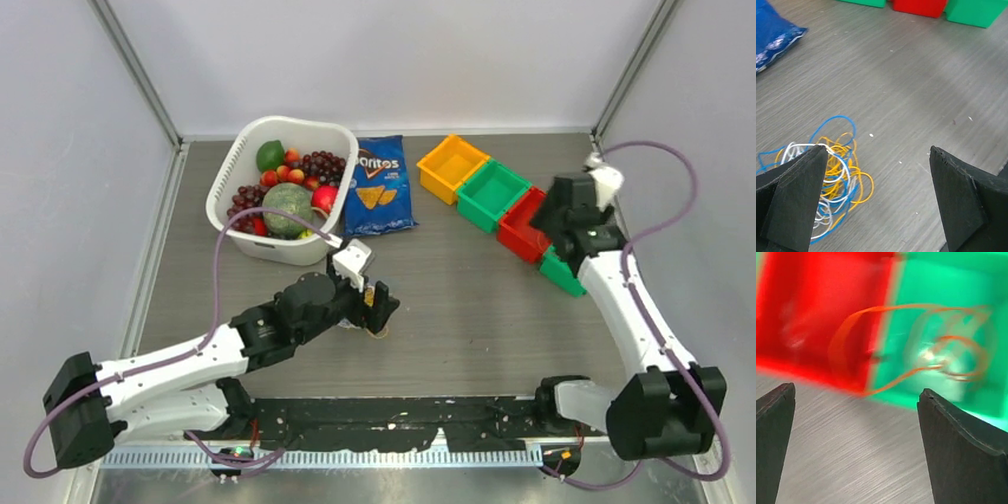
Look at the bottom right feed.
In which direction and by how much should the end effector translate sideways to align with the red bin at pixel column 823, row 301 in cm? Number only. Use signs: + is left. +4.0
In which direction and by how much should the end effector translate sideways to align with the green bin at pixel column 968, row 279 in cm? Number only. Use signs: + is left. -11.9
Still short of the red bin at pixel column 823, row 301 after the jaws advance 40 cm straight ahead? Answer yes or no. no
